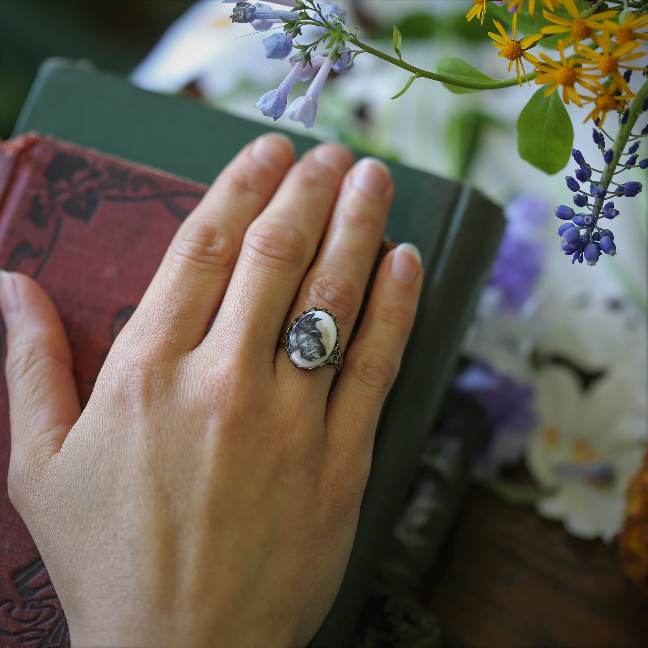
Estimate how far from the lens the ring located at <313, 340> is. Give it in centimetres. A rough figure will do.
23 centimetres.
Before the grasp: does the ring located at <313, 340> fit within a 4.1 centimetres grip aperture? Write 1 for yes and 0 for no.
1
